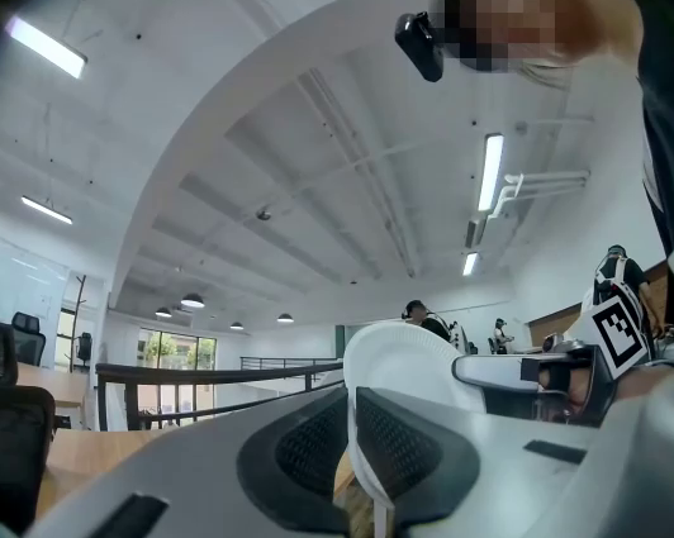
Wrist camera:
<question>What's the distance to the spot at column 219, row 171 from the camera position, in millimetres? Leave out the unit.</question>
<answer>2836</answer>
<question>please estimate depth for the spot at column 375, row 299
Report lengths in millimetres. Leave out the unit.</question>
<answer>6637</answer>
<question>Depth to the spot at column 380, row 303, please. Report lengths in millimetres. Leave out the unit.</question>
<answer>6525</answer>
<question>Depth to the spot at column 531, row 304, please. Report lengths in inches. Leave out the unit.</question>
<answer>139.5</answer>
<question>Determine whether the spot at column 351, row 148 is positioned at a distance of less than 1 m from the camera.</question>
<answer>No</answer>
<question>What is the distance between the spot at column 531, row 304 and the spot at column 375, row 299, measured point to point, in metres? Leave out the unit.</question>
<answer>4.808</answer>
